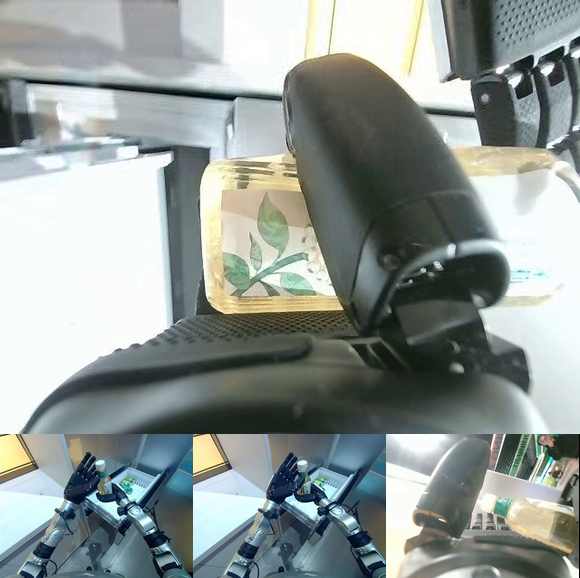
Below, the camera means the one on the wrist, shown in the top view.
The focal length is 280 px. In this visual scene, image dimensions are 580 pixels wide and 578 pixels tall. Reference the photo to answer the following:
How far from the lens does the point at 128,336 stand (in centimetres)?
49.9
